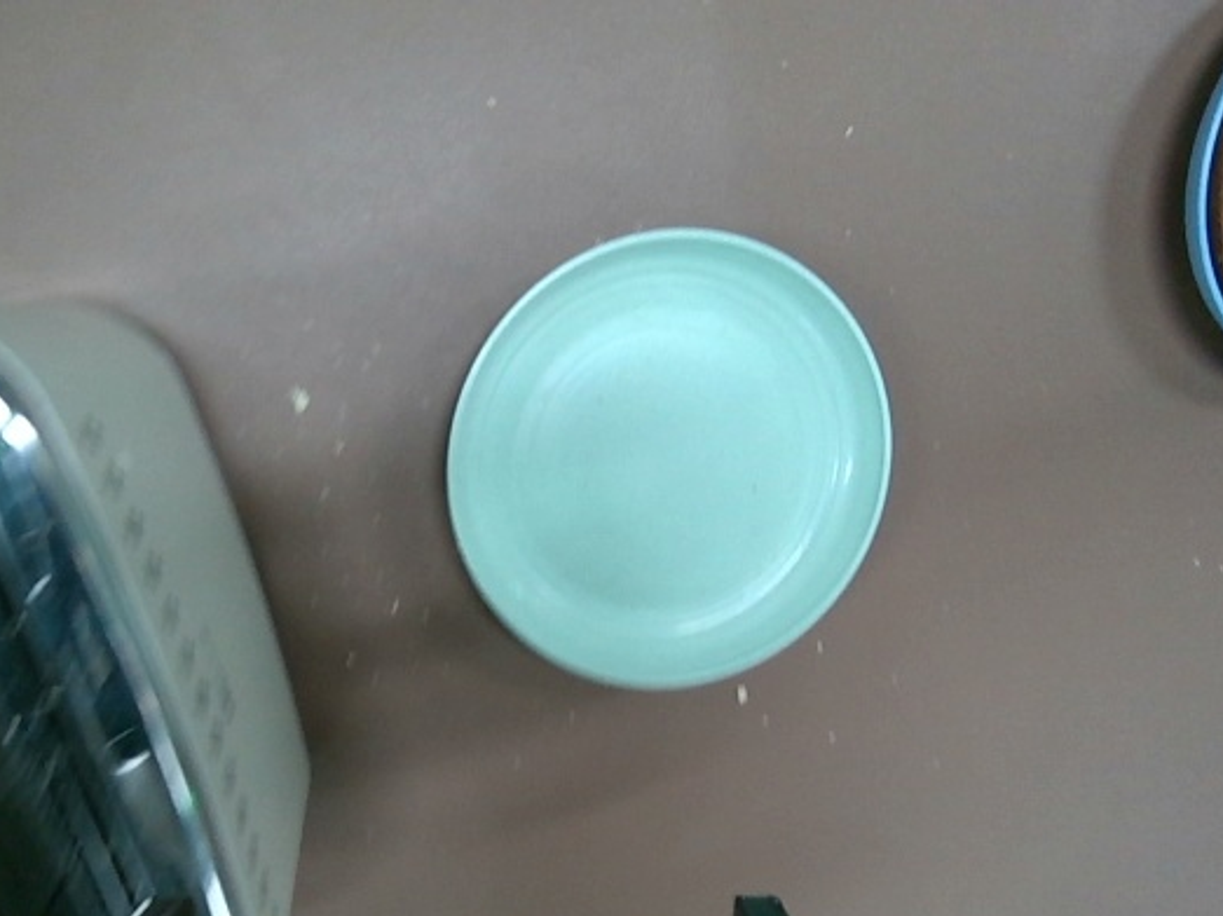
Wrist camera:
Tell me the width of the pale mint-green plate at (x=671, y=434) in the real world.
about 7.8 inches

